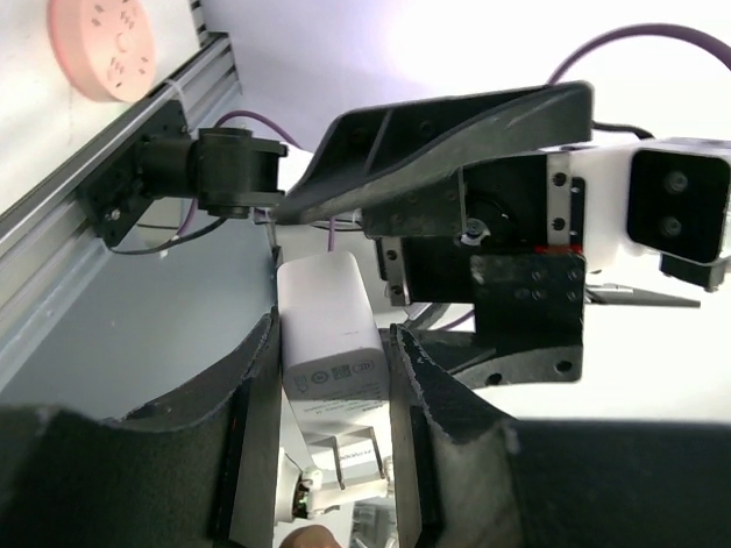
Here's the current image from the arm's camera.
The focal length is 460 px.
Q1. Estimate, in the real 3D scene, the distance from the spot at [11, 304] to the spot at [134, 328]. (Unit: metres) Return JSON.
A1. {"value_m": 0.16}

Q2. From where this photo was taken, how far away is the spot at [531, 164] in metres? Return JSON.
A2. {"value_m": 0.19}

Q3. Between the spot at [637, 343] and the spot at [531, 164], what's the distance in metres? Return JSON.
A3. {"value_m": 1.06}

